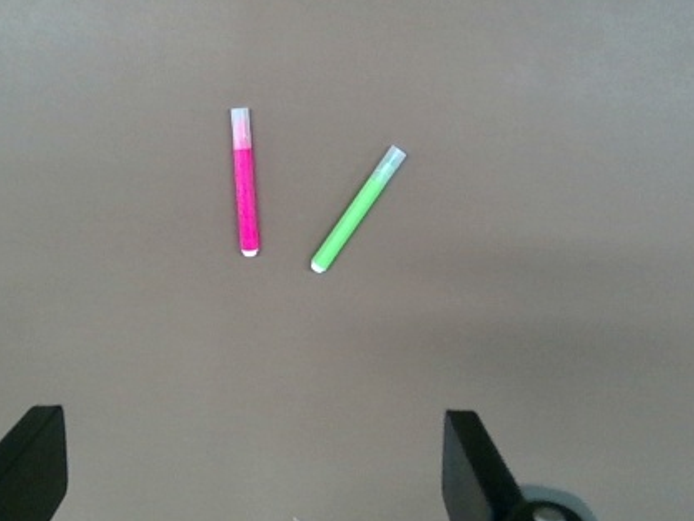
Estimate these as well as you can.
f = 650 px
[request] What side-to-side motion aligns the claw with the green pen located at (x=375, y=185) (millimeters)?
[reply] 78 mm right
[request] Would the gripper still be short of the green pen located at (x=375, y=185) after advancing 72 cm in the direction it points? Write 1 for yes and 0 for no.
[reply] 0
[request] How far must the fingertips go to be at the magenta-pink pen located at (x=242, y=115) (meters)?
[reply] Approximately 0.425 m
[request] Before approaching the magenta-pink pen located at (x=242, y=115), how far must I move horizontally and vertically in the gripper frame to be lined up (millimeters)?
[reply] 39 mm left / 80 mm up
